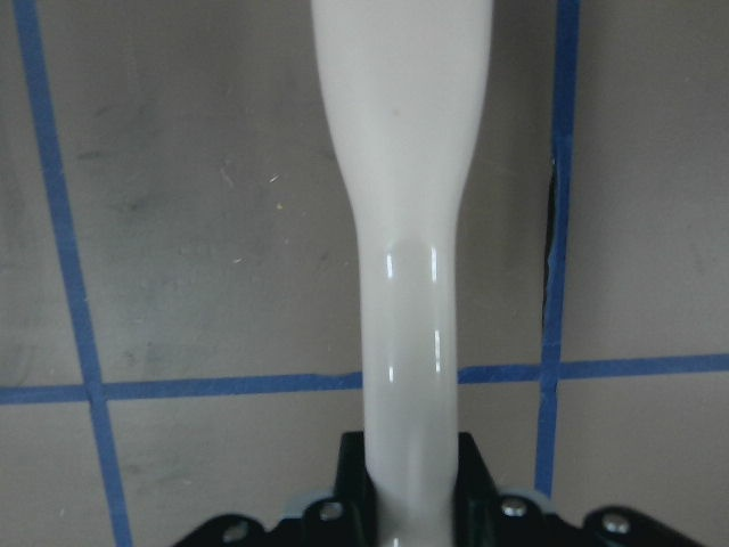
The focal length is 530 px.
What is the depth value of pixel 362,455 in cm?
14.4 centimetres

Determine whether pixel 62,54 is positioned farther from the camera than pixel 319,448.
No

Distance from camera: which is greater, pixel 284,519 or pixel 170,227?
Pixel 170,227

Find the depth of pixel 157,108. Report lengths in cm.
23.9 centimetres

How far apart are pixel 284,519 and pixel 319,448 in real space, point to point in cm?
17.1 centimetres

